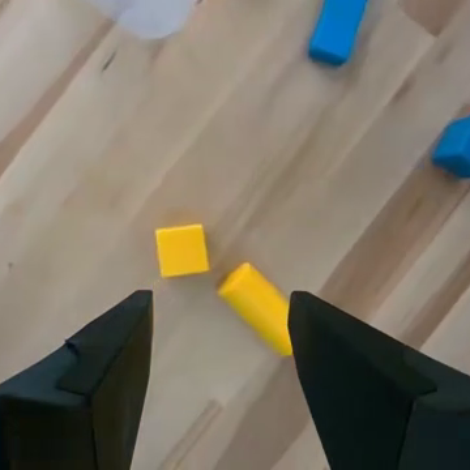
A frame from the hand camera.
<question>After going 100 mm forward, am I still short of the yellow bar seen at (255, 303)?
[1] No
[2] Yes</question>
<answer>[2] Yes</answer>
<question>Does the direction the gripper faces take it within 30 mm of the yellow cube seen at (183, 248)?
[1] Yes
[2] No</question>
<answer>[2] No</answer>
<question>How far does the hand have to reach forward to get level with the yellow cube seen at (183, 248)?
[1] 150 mm
[2] 106 mm</question>
<answer>[1] 150 mm</answer>
